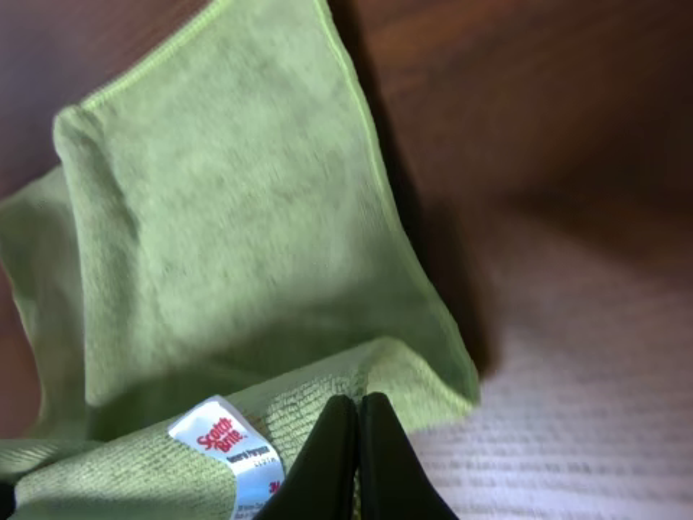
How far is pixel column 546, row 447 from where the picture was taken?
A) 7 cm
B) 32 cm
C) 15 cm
C
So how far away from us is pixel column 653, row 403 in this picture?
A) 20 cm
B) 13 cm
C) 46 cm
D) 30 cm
B
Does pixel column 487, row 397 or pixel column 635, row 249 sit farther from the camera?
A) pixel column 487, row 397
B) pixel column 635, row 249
A
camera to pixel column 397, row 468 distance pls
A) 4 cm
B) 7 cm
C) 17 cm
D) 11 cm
B
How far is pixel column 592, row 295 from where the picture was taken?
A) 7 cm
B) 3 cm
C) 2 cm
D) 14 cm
D
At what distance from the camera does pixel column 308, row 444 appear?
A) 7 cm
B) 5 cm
A
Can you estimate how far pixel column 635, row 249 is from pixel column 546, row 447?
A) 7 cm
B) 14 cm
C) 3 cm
A
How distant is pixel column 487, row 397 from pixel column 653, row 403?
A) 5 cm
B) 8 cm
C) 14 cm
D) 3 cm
A
